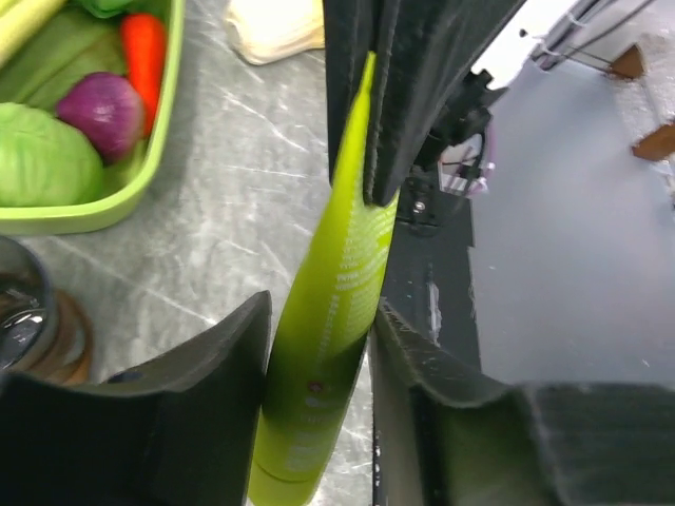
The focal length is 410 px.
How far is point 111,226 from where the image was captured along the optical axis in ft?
1.201

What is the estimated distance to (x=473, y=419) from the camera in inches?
1.60

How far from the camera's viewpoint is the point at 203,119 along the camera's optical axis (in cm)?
43.7

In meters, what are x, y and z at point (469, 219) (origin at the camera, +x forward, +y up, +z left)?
(0.495, 0.043, -0.160)

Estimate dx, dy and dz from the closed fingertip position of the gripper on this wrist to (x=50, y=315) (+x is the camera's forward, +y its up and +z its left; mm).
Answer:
(58, -13, 139)

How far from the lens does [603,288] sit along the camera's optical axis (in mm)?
523

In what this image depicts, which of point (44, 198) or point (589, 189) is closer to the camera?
point (44, 198)

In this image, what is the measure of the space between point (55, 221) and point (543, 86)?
68.7cm

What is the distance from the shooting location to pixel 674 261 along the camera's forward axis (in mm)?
588

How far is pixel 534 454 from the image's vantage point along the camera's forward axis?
0.101 feet

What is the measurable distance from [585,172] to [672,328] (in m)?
0.239

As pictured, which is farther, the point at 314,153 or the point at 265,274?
the point at 314,153

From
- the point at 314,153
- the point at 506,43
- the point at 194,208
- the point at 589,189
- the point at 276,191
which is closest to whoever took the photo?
the point at 506,43

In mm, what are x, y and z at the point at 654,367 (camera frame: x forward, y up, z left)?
(500, -137, -390)

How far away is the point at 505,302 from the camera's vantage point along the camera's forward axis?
0.465 meters

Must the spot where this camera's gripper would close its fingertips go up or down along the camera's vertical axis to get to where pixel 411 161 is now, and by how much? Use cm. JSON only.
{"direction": "up", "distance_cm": 3.9}

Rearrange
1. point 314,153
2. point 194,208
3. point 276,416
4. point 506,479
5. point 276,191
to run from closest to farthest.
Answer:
point 506,479 → point 276,416 → point 194,208 → point 276,191 → point 314,153

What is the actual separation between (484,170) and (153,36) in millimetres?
402

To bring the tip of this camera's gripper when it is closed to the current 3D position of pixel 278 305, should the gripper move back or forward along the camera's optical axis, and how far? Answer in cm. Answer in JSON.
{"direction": "forward", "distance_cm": 23.8}

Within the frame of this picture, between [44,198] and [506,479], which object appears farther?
[44,198]

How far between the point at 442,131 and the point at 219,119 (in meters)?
0.235

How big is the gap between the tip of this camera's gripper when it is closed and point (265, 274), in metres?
0.252

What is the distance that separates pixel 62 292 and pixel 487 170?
481 millimetres

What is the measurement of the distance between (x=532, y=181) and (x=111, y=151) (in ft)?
1.647

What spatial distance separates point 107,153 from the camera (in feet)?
1.142

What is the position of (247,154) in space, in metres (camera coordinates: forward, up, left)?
(0.437, 0.107, 0.094)

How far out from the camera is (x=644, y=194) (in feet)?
2.060
